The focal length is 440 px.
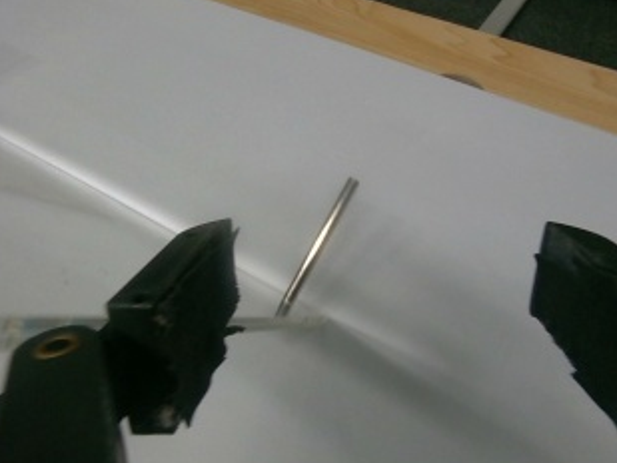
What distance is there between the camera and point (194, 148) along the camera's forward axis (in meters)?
0.278

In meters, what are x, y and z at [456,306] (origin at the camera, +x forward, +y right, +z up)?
(0.205, 0.072, -0.036)

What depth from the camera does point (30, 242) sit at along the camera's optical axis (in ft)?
0.823

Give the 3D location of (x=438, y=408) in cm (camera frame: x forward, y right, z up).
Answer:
(18.2, 5.6, -7.6)

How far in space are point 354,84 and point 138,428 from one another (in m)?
0.269

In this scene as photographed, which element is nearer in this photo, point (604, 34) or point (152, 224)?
point (152, 224)

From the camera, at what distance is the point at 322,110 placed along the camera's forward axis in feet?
0.941

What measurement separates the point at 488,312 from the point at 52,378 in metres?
0.187

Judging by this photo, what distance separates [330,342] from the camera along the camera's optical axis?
0.665 feet

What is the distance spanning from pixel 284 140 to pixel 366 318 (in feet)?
0.419

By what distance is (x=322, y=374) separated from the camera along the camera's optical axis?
19.5 cm

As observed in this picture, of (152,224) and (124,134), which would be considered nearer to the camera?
(152,224)

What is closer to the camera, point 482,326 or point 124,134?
point 482,326

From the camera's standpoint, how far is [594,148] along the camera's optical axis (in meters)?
0.249

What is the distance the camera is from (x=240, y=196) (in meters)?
0.255

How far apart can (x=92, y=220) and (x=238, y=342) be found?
4.61 inches

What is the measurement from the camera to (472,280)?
8.35 inches
